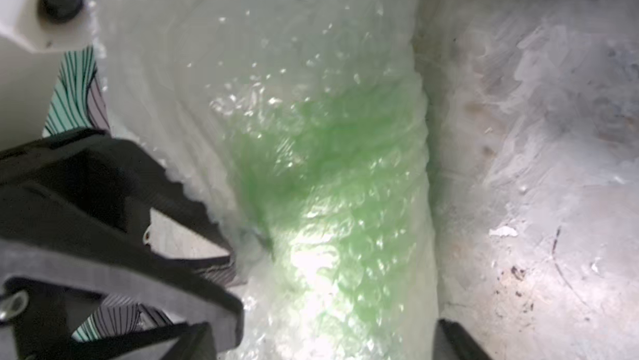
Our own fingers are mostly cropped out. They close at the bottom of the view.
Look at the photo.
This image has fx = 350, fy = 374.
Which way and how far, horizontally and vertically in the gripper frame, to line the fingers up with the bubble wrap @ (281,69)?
13mm to the left, 54mm up.

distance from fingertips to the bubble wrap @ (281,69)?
81mm.

